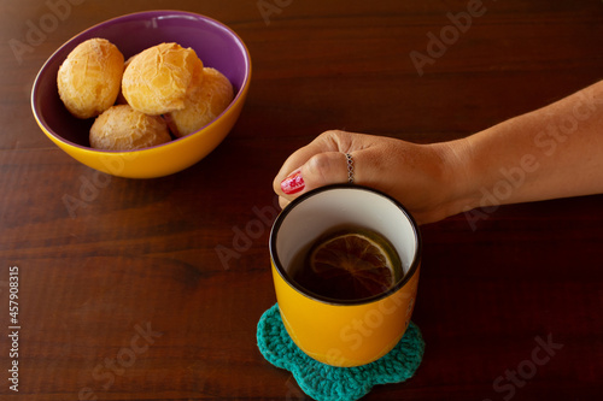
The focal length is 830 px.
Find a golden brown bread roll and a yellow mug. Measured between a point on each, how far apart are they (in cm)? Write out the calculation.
Golden brown bread roll: pixel (161, 78), depth ≈ 55.4 cm
Yellow mug: pixel (331, 314), depth ≈ 43.9 cm
Gap in the image plane ≈ 17.8 cm
Depth gap = 55.4 - 43.9 = 11.5 cm
Distance = √(gap in the image plane² + depth gap²) = √(17.8² + 11.5²) = 21.2 cm
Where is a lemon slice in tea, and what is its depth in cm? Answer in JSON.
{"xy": [352, 266], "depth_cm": 48.3}
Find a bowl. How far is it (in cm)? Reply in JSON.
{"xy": [130, 45], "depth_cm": 64.2}
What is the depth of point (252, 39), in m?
0.701
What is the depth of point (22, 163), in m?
0.607
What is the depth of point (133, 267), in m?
0.546
